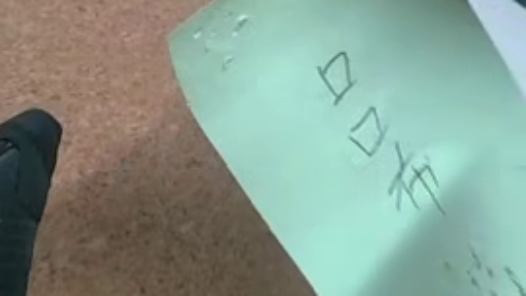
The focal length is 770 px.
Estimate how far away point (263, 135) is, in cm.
12.1
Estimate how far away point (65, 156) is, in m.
0.181
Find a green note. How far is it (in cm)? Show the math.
Position in the image: (353, 92)
Opposite edges: (274, 231), (508, 72)
Span in the image = sqrt((508 - 274)**2 + (231 - 72)**2) = 283 px
True span ~ 4.5 cm
Depth = focal length * true span / span in the image = 770 * 4.5 / 283 = 12.2 cm
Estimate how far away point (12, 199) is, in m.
0.086
